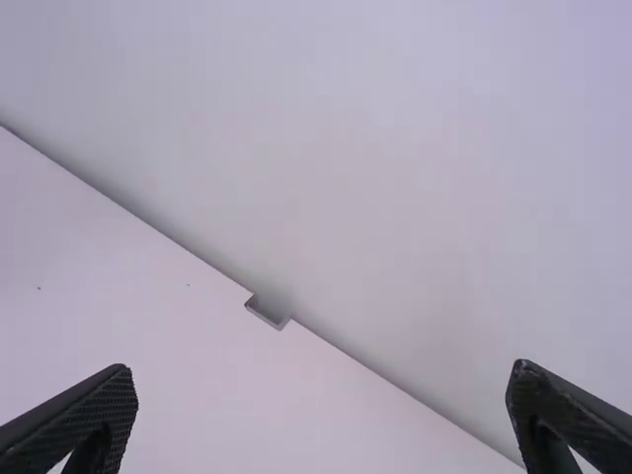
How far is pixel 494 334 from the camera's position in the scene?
0.462 meters

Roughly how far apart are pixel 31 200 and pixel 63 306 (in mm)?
209

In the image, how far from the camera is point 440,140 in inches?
15.57

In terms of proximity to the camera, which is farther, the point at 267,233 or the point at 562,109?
the point at 267,233

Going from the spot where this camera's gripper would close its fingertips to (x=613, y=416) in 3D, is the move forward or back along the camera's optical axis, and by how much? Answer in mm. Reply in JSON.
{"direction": "back", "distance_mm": 30}

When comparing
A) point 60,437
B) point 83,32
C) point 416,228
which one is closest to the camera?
point 60,437

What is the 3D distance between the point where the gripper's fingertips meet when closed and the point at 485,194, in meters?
0.360

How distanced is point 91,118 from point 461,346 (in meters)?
0.633

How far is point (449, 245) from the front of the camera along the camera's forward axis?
43.8 centimetres

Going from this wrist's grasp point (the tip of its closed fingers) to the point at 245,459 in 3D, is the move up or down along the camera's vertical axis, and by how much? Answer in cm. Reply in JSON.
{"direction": "down", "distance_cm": 19.1}

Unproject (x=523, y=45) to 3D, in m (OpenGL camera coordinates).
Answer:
(0.181, 0.171, -0.336)

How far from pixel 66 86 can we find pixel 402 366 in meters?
0.655

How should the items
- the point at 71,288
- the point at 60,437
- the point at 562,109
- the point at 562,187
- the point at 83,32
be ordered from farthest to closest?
the point at 83,32 > the point at 71,288 > the point at 562,187 > the point at 562,109 > the point at 60,437

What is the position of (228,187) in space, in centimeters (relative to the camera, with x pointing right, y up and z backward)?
(-12.3, 7.6, -53.9)

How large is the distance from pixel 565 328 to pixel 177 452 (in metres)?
0.430

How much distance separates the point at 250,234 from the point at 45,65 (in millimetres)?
413

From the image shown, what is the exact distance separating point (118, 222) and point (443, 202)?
0.473 metres

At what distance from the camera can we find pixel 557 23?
321mm

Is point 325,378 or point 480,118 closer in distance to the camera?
point 480,118

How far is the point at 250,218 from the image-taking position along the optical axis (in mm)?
547

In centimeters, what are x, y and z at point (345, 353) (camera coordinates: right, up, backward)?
(4.2, -16.7, -58.1)

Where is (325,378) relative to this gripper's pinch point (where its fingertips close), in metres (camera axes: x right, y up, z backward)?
(0.010, -0.145, -0.412)

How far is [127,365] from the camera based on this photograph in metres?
0.431

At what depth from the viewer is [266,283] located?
23.15 inches

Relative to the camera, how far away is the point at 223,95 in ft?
1.572

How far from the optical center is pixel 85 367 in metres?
0.413

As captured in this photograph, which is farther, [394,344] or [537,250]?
[394,344]
